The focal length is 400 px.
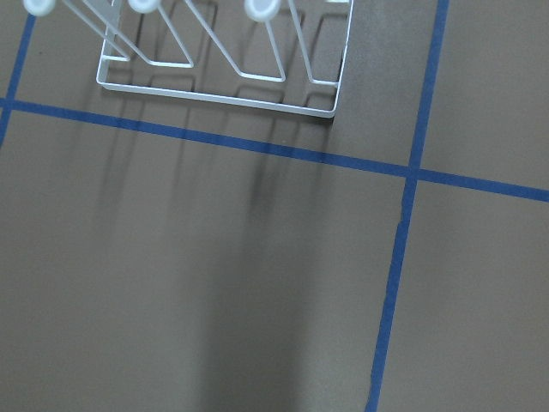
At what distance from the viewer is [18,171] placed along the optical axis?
0.390 m

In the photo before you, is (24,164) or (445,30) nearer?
(445,30)

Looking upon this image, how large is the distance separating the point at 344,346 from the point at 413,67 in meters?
0.254

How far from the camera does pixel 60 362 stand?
367 mm

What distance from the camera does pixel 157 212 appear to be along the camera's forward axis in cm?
37.1

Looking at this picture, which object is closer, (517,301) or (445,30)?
(517,301)

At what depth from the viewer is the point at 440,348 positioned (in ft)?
1.092

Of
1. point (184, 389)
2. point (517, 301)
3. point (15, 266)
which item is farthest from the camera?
point (15, 266)

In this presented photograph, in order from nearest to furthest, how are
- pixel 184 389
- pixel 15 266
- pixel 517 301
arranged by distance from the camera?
pixel 517 301
pixel 184 389
pixel 15 266

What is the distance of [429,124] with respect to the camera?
1.152 feet

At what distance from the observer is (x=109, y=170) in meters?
0.380

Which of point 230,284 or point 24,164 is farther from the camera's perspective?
point 24,164

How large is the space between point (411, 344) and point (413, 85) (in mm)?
227

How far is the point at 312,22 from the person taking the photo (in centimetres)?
37.1

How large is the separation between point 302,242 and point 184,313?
0.411 feet

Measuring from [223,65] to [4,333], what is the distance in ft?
1.079

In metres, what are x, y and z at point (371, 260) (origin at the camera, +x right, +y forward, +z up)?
(0.083, 0.346, -0.049)

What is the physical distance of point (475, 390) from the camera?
0.327 metres

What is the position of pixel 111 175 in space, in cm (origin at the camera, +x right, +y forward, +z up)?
(-15.6, 37.9, 2.8)

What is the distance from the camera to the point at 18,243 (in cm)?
38.3

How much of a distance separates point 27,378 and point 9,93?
0.280 metres

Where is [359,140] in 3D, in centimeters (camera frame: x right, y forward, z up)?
(7.6, 35.6, 5.8)

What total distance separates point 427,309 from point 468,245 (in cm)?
6.5
